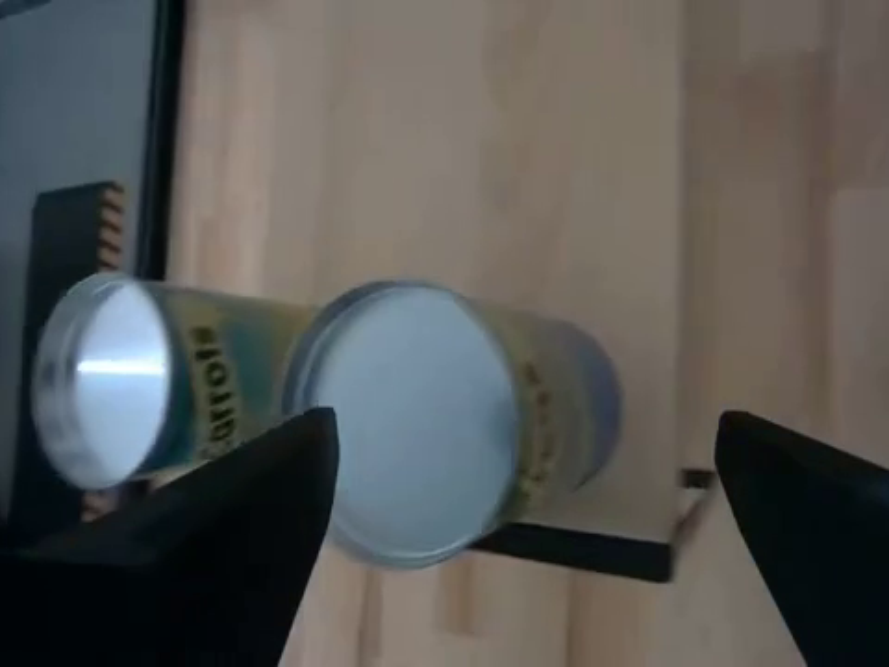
Operator: Would telling the robot to swing its gripper rightward in the camera frame send it toward it or away from it, with respect to the lid at pixel <100, 364>?
Robot: away from it
Operator: Moving the lid at pixel <100, 364> away from the photo's centre by pushing: which side is the pusher on, right or left?
Robot: right
